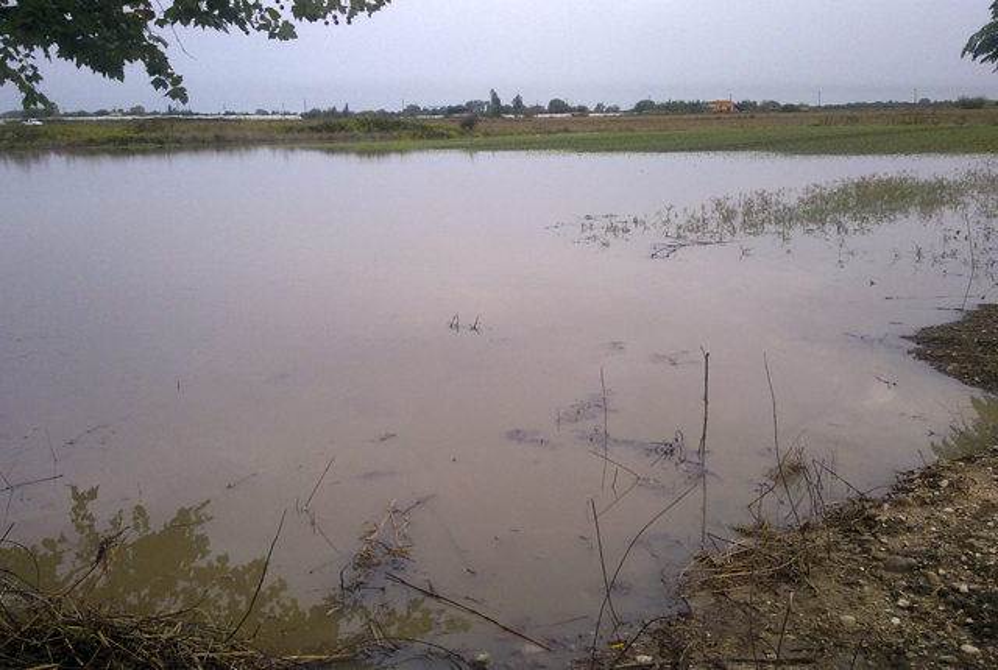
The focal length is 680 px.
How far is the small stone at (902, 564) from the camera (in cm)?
286.8
